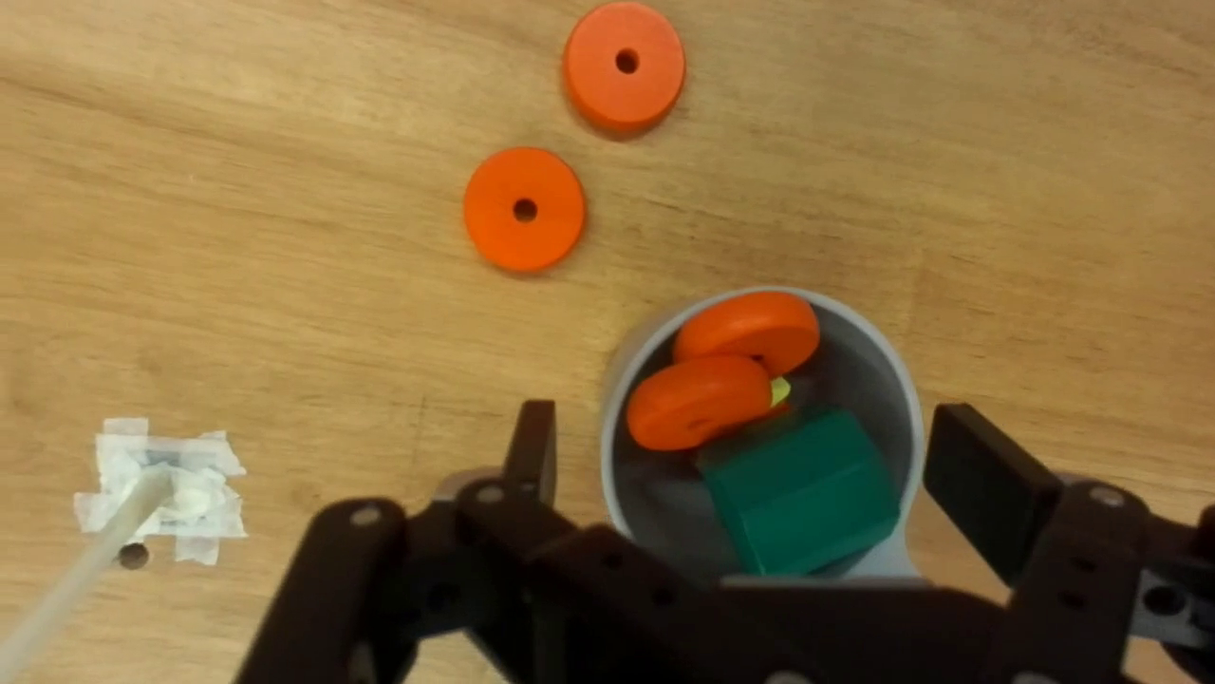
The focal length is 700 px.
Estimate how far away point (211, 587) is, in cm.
22.5
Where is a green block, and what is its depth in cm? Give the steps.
Pixel: (807, 499)
Edge pixels: (728, 533), (885, 463)
Size in pixels = √((885 − 728)² + (533 − 463)²) = 172 px
Actual size ≈ 4.4 cm
Depth = focal length × actual size / size in pixels = 700 × 4.4 / 172 = 17.9 cm
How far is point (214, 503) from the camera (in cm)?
22.0
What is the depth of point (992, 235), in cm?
24.3
